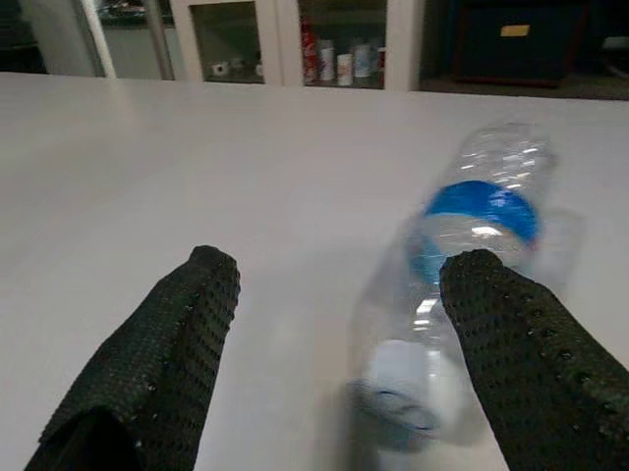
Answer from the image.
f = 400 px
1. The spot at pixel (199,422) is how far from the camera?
7.3 centimetres.
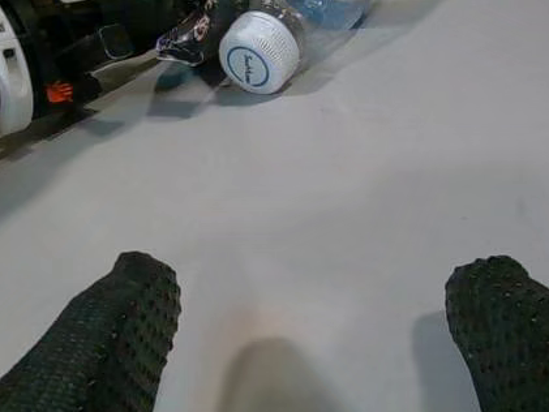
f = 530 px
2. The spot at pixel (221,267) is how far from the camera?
15.9 centimetres.
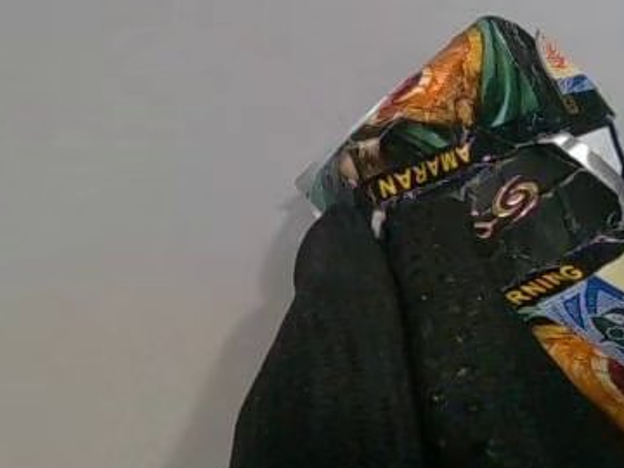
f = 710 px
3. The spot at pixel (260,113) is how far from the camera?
16.0 centimetres.
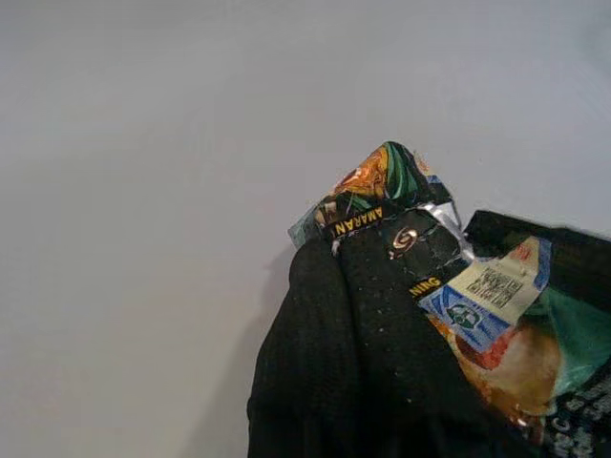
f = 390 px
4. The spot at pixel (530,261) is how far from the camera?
8.8 centimetres.
